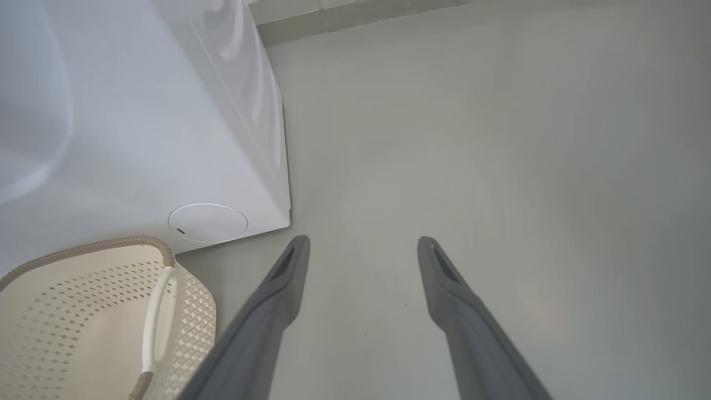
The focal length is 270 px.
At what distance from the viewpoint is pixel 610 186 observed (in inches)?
15.88

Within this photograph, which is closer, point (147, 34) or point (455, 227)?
point (147, 34)

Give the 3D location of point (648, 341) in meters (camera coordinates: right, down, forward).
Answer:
(0.333, 0.160, 0.288)

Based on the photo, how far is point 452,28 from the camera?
2.441 ft

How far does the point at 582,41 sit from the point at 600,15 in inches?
6.23

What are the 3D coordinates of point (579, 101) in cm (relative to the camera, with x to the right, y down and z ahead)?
(43.7, -18.6, 51.1)

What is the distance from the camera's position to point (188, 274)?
33.6cm

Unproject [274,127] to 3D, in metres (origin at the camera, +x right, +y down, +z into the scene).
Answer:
(-0.143, -0.130, 0.501)

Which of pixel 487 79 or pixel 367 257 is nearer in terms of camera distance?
pixel 367 257

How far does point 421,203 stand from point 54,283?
541 mm

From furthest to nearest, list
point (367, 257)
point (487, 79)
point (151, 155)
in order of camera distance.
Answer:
point (487, 79) > point (367, 257) > point (151, 155)

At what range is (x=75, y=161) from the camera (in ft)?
0.91

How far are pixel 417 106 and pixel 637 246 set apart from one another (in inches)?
16.54

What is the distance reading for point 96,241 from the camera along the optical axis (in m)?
0.38

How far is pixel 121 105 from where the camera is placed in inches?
9.59

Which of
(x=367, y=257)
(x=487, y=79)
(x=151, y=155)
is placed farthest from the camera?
(x=487, y=79)

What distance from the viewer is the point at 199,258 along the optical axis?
451 mm

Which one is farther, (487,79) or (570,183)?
(487,79)

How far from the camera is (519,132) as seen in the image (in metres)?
0.49

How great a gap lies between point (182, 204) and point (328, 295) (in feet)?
0.74

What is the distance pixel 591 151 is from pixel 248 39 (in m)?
0.61

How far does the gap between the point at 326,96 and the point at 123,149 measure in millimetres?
455

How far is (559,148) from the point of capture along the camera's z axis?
0.46 meters
